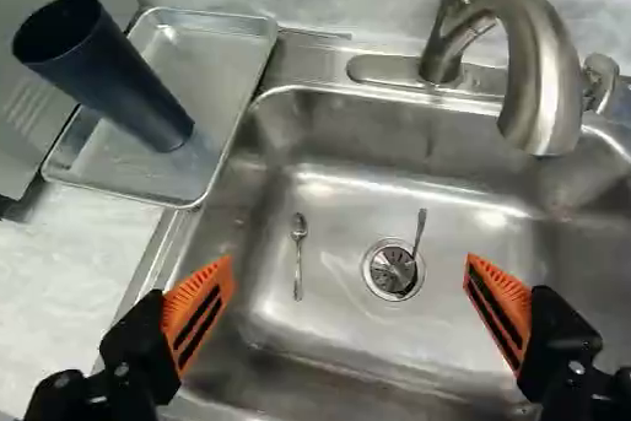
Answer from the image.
Would light from a torch held at the faucet have to travel left or right across the picture to reach the round drain?
Answer:
left
Starting at the round drain and applying the offset to the faucet twice, on which side of the faucet do you land, left or right?
Answer:
right
Swinging the camera left or right would put the shallow metal tray at pixel x=205, y=54 closer to the centre of view. Which is it?
Answer:
left
Suppose the faucet and the round drain traded spots. Would the faucet then be nearer the camera than the round drain?
Answer:
no
After exchanging the two side halves of this picture, would the right half contain the shallow metal tray at pixel x=205, y=54?
Answer:
yes
